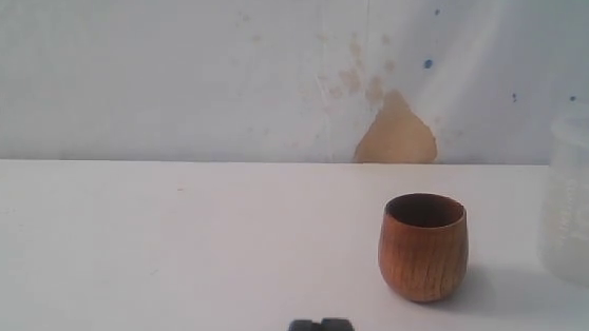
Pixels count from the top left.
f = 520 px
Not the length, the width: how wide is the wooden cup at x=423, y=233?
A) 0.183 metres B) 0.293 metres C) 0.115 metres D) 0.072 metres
D) 0.072 metres
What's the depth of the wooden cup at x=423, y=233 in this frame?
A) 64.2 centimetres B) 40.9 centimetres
B) 40.9 centimetres
